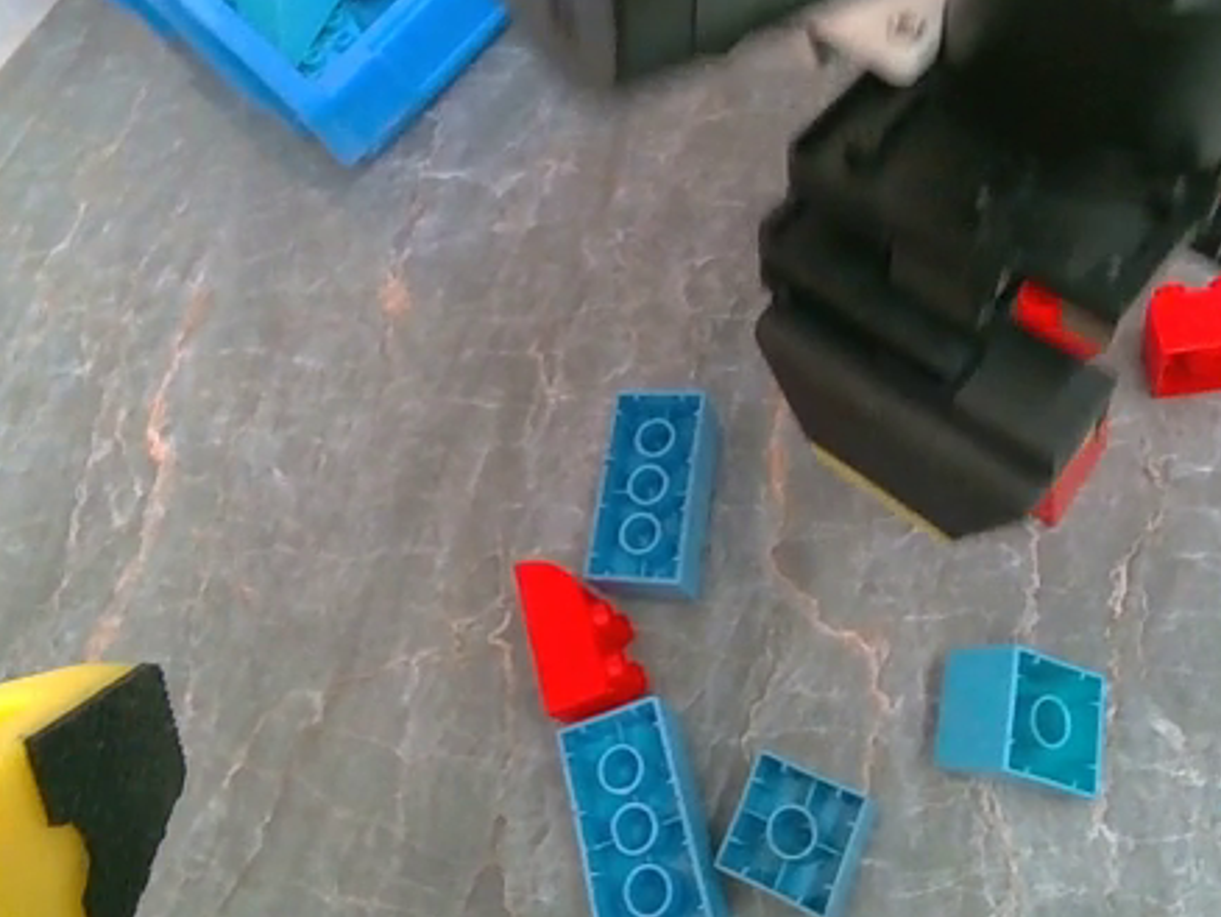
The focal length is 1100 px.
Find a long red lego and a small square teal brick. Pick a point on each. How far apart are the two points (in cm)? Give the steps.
Long red lego: pixel (578, 636), depth ≈ 31.9 cm
Small square teal brick: pixel (1024, 714), depth ≈ 28.2 cm
Gap across the image ≈ 11.9 cm
Depth gap = 31.9 - 28.2 = 3.7 cm
Distance = √(gap across the image² + depth gap²) = √(11.9² + 3.7²) = 12.5 cm
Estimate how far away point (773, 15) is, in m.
0.10
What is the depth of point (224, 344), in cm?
46.0
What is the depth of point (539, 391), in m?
0.40
